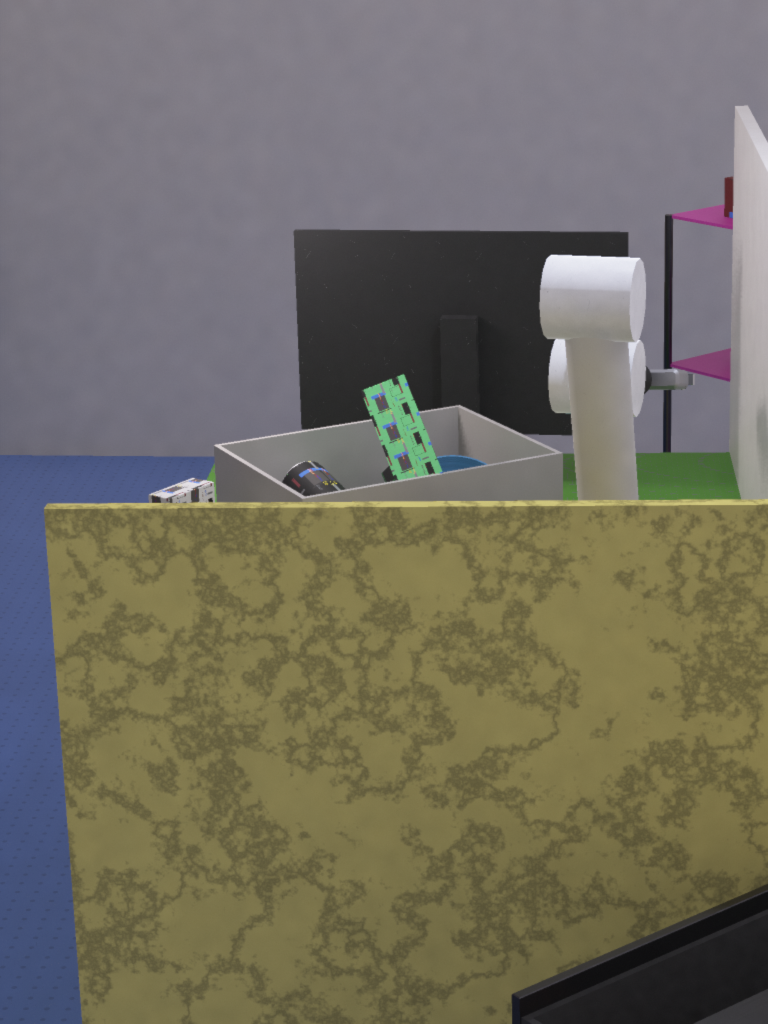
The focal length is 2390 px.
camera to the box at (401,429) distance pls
10.8 feet.
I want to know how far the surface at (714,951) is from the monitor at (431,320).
4.6 feet.
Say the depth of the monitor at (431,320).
12.0 feet.
